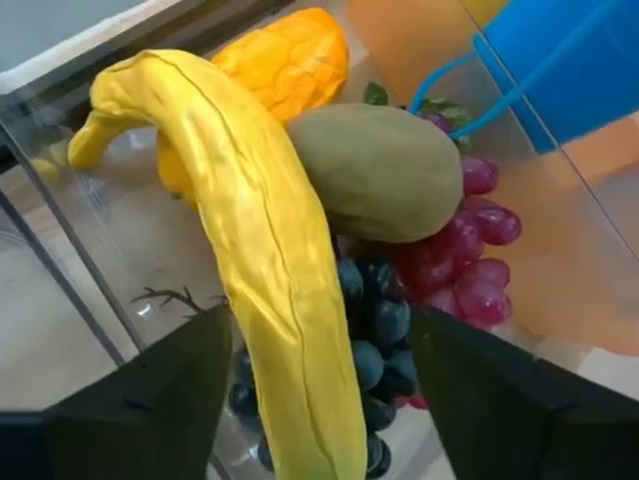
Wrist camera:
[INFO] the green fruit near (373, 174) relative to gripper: right by 2.0 cm, up by 2.8 cm, forward by 4.9 cm
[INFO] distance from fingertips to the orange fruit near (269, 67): 11.6 cm
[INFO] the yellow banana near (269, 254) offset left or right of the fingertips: left by 1.4 cm
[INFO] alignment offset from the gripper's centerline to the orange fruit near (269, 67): left by 1.7 cm, up by 6.3 cm
